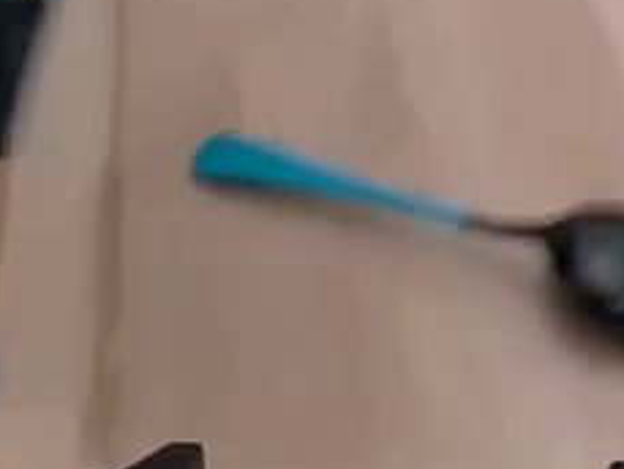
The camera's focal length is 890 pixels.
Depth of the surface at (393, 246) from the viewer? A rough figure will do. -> roughly 12 inches
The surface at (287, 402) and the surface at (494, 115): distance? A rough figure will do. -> roughly 5 inches
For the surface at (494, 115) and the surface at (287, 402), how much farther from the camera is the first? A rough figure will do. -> roughly 2 inches
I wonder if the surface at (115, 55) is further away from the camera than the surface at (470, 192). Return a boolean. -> true
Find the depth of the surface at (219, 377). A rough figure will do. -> roughly 11 inches
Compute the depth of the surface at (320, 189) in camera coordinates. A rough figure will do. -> roughly 12 inches
